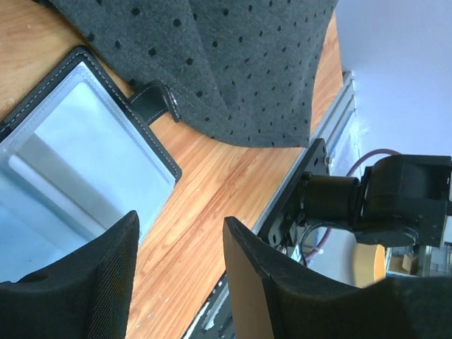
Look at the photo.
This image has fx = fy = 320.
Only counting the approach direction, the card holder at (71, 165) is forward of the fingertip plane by 2 centimetres.
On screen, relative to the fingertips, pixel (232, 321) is lower.
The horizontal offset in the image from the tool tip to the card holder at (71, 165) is 5 centimetres to the left.
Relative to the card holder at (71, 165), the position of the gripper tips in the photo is lower.
